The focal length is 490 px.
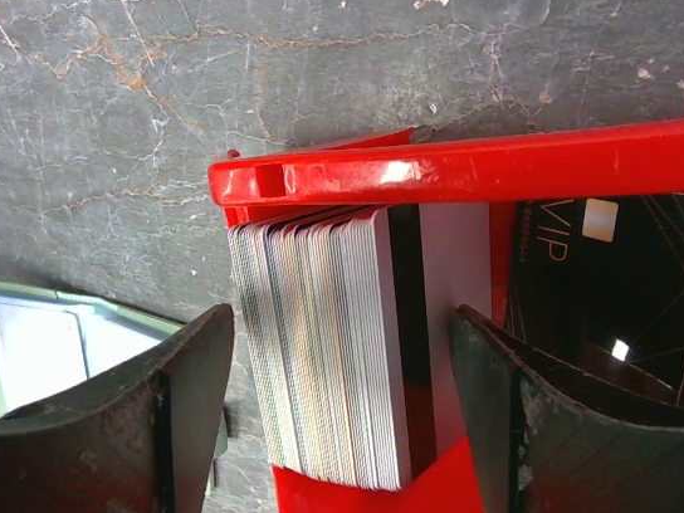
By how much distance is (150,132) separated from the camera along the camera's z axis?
0.722ft

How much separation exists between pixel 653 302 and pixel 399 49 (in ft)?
0.351

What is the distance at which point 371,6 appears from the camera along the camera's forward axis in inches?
6.32

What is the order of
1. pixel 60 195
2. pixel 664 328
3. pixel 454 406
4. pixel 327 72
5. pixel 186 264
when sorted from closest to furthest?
pixel 664 328
pixel 454 406
pixel 327 72
pixel 186 264
pixel 60 195

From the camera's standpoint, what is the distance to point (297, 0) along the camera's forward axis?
171 millimetres

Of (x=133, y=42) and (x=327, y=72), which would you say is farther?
(x=133, y=42)

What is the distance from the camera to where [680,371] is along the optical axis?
128mm

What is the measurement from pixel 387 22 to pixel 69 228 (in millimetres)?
203

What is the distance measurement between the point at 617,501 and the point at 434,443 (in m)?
0.089

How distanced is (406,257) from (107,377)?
7.4cm

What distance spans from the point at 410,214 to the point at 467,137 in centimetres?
4.8

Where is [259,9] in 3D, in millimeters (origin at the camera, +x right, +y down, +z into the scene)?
(-30, -90, 178)

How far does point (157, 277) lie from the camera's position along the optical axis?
0.807 feet

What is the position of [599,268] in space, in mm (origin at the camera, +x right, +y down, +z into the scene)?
(70, 3, 134)

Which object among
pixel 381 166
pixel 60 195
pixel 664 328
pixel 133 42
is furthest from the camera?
pixel 60 195

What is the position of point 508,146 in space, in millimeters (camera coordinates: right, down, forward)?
(27, -18, 80)

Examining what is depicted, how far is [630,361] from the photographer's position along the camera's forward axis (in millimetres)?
135

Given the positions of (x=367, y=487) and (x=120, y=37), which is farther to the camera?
(x=120, y=37)

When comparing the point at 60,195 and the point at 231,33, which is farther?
the point at 60,195

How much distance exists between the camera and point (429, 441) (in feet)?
0.468

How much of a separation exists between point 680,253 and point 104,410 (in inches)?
5.15

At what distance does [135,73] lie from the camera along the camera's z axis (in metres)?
0.213

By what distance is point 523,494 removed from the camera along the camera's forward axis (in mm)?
86
